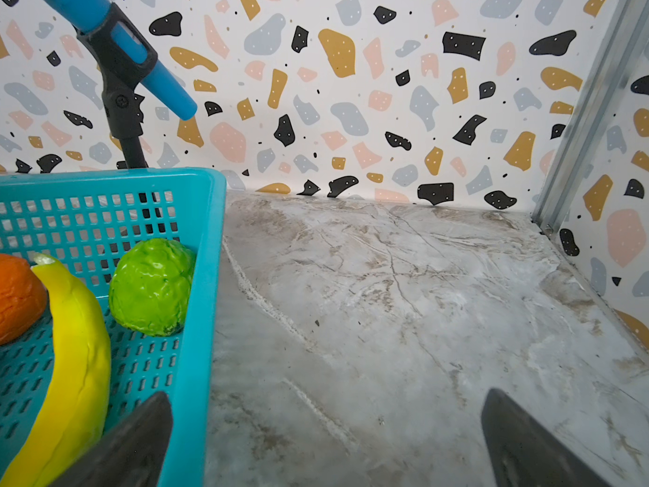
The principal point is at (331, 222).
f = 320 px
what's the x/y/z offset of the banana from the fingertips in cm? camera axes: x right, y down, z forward -14.2, 5.4, 7.8
